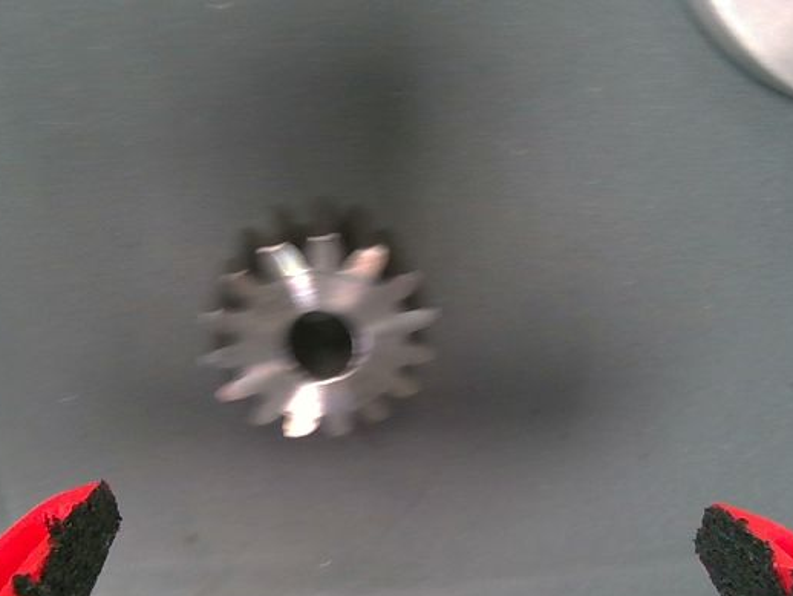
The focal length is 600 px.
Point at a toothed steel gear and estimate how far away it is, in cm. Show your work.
Position in the image: (319, 343)
Edge pixels: (216, 334), (412, 334)
Apparent size = 412 - 216 = 196 px
Physical size ≈ 3.6 cm
Depth = focal length · physical size / apparent size = 600 · 3.6 / 196 = 11.0 cm
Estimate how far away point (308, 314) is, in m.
0.11
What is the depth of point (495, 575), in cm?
18.7
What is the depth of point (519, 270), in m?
0.13
